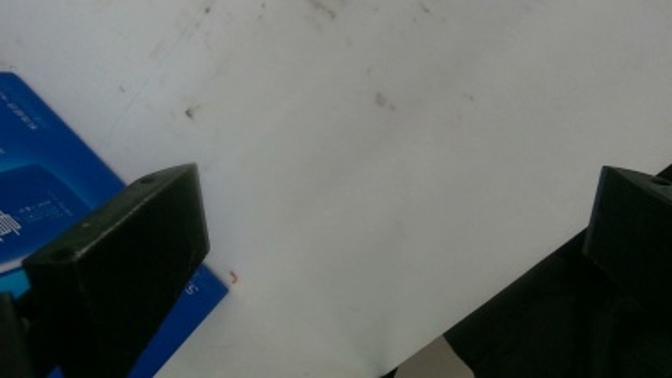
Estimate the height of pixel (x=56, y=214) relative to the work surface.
68 millimeters
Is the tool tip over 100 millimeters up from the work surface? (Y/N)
Y
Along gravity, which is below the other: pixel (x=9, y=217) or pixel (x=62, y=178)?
pixel (x=62, y=178)
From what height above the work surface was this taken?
271 millimeters
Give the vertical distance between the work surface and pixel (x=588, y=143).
0 millimeters
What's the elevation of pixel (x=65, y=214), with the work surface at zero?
63 millimeters
